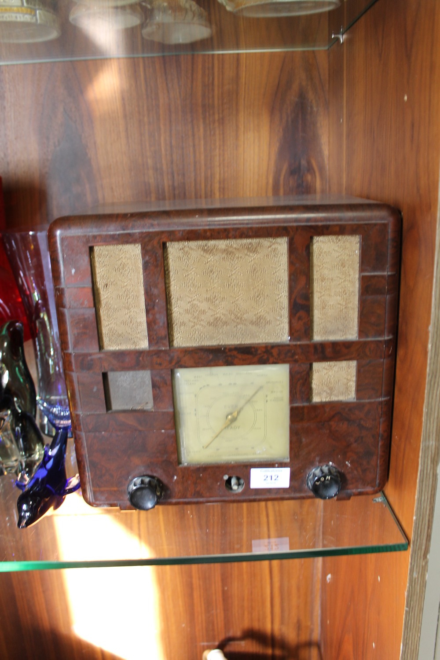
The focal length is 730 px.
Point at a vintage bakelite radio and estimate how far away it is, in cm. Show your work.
Location: (228, 351)
Edge pixels: (64, 364), (394, 335)
Apparent span = √((394 - 64)² + (364 - 335)²) = 331 px
Actual span ≈ 33.3 cm
Depth = focal length × actual span / apparent span = 730 × 33.3 / 331 = 73.4 cm
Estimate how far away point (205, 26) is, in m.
0.869
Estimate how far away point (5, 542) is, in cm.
79.5
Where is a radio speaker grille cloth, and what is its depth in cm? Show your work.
Location: (227, 291)
Edge pixels: (167, 296), (287, 287)
Apparent span = √((287 - 167)² + (296 - 287)²) = 120 px
Actual span ≈ 11.9 cm
Depth = focal length × actual span / apparent span = 730 × 11.9 / 120 = 72.4 cm
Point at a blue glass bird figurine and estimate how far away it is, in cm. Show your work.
Location: (46, 483)
Edge pixels: (25, 526), (66, 426)
Apparent span = √((66 - 25)² + (526 - 426)²) = 108 px
Actual span ≈ 12.4 cm
Depth = focal length × actual span / apparent span = 730 × 12.4 / 108 = 83.8 cm
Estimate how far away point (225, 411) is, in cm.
76.2
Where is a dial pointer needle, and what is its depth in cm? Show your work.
Location: (232, 418)
Edge pixels: (204, 449), (262, 385)
Apparent span = √((262 - 204)² + (449 - 385)²) = 86 px
Actual span ≈ 8.9 cm
Depth = focal length × actual span / apparent span = 730 × 8.9 / 86 = 75.5 cm
